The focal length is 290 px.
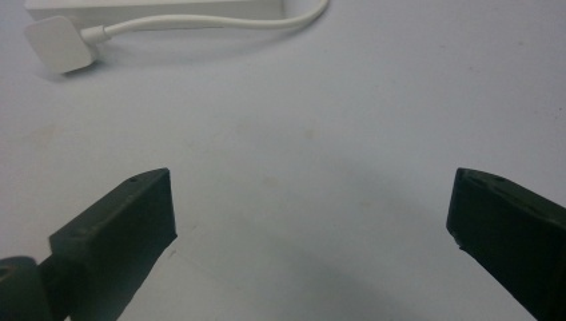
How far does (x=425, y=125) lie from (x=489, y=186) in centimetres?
12.9

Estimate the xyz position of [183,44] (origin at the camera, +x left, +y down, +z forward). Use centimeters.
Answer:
(8.3, -9.7, 24.4)

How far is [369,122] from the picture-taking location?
199 mm

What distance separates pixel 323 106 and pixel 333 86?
20 mm

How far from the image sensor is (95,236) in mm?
60

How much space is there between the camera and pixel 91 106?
21.6cm

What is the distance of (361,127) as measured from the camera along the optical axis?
0.645 feet

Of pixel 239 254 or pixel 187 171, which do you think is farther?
pixel 187 171

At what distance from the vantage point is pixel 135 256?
0.073 metres

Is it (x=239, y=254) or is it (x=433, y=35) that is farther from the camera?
(x=433, y=35)

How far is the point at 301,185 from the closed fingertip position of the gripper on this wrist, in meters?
0.067

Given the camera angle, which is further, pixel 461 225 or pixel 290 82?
pixel 290 82

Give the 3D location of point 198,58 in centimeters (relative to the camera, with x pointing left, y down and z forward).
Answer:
(6.9, -8.3, 23.5)

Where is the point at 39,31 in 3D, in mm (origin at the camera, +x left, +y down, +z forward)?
(176, -93, 209)

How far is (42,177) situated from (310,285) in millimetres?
185

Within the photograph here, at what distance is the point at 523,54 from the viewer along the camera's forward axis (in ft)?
0.727

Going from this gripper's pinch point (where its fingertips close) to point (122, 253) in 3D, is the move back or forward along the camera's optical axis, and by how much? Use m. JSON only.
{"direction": "back", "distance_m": 0.044}

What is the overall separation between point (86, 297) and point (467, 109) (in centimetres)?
22.9

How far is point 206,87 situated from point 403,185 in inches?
6.12

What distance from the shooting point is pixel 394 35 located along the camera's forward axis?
0.238m

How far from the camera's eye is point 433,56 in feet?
0.737

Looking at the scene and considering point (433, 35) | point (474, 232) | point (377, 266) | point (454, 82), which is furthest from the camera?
point (433, 35)

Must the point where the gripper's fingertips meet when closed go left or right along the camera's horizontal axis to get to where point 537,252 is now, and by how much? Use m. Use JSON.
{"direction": "right", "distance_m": 0.049}

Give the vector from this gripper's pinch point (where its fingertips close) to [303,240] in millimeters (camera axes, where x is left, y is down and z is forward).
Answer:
(-3, 38, 51)

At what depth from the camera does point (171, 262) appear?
0.160 m

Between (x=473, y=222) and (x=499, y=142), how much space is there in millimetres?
139

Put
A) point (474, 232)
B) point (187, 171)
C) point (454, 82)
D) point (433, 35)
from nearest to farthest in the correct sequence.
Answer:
point (474, 232)
point (187, 171)
point (454, 82)
point (433, 35)
